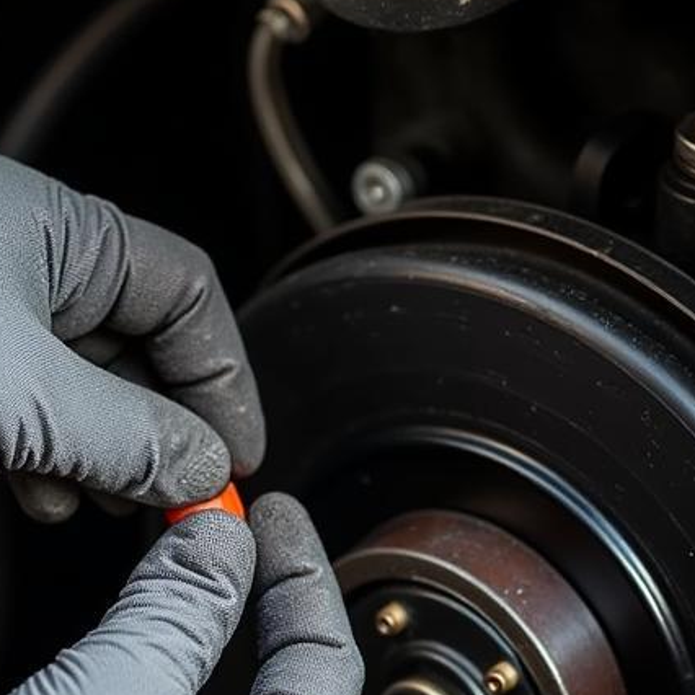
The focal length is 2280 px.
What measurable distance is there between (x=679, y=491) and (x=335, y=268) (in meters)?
0.18

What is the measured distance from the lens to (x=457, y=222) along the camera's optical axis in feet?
3.20

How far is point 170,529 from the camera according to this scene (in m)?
0.91

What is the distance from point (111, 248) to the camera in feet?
3.10

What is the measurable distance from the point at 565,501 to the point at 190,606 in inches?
6.6

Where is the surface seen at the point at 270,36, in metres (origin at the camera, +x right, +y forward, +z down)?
(-0.04, 1.07, -0.14)

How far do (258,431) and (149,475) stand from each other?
3.2 inches

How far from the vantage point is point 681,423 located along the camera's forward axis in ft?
2.90

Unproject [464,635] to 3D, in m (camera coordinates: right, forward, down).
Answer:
(0.05, 0.94, 0.12)

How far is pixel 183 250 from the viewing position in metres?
0.97

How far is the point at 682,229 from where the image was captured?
3.08ft

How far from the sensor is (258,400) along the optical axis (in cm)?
98

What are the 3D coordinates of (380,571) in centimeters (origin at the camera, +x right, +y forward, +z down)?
(1, 95, 9)

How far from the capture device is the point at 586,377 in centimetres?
91

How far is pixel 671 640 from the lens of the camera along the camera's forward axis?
917 mm

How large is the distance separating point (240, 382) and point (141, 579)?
0.40 feet

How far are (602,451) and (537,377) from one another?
0.04 meters

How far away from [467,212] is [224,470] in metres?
0.15
